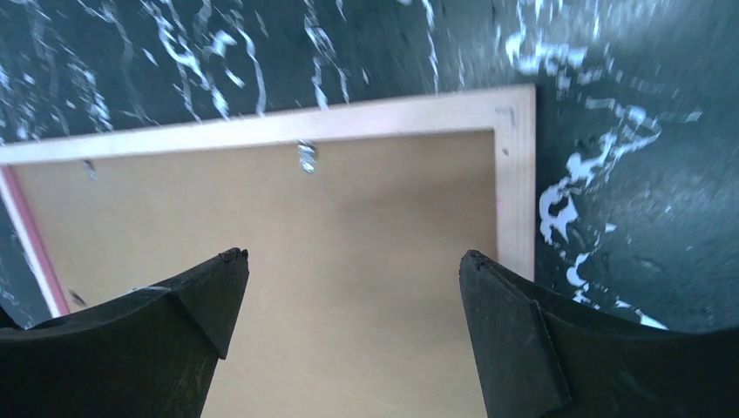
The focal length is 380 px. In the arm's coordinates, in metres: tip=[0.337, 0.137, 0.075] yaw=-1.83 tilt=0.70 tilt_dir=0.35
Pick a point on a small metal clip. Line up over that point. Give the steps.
Small metal clip: at (306, 150)
Where the gripper would land: (405, 211)
Offset right in the image ≈ -0.060 m
Offset up in the image ≈ 0.030 m
Image right, in the arm's axes = (cos(yaw), sin(yaw)) = (cos(-1.83), sin(-1.83)) = (-0.256, -0.967)
Image up, in the arm's axes = (-sin(yaw), cos(yaw)) = (0.967, -0.256)
Move = offset right × image right + offset up × image up = -0.060 × (-0.256, -0.967) + 0.030 × (0.967, -0.256) = (0.044, 0.050) m
Goal = tip + move = (0.337, 0.137) + (0.044, 0.050) = (0.381, 0.187) m
Distance to move = √(0.044² + 0.050²) = 0.067 m
Lined up already (within 0.02 m)? 0.067 ≥ 0.02, so no
